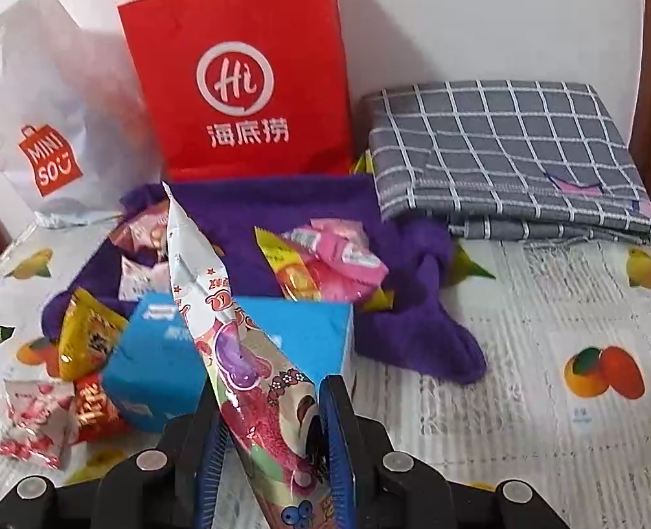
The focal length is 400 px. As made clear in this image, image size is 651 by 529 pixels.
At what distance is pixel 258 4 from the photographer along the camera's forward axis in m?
0.330

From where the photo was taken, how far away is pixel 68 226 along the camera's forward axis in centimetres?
49.2

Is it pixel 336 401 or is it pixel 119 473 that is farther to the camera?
pixel 336 401

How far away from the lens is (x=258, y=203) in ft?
1.489

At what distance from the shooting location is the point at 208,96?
0.399m

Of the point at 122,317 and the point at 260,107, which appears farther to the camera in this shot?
the point at 260,107

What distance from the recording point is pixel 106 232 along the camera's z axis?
1.516ft

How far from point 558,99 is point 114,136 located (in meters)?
0.576

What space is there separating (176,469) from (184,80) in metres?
0.419

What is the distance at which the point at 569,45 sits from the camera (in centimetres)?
41.6

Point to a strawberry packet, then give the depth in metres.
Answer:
(37, 413), 0.231 metres

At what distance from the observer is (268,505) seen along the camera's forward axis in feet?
0.280

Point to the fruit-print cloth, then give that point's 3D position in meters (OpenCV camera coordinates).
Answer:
(559, 426), at (0.167, 0.108, 0.226)

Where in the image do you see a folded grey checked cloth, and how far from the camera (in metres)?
[501, 154], 0.411 metres

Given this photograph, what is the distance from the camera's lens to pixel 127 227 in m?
0.343

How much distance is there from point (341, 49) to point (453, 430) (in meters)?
0.357

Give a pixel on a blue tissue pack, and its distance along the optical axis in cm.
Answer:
(170, 362), 22.6 cm

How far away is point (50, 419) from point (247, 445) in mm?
246

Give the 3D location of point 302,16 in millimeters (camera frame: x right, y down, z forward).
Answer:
(-15, -244, 338)

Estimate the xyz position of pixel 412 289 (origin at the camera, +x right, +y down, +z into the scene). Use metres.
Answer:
(0.069, 0.019, 0.307)

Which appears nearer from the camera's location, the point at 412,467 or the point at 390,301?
the point at 412,467
